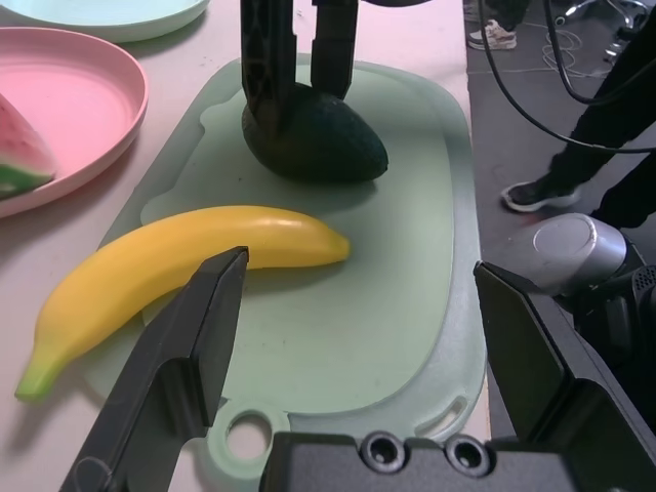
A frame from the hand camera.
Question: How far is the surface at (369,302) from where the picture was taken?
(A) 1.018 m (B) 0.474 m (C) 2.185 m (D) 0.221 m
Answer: D

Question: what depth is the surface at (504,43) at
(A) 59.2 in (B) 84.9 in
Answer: B

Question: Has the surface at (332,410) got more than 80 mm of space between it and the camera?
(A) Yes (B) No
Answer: A

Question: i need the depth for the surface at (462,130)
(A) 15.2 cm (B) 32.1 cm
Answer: B

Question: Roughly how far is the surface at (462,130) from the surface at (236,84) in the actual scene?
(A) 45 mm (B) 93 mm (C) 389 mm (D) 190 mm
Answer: D

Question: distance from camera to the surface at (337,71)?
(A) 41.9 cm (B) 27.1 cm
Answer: B

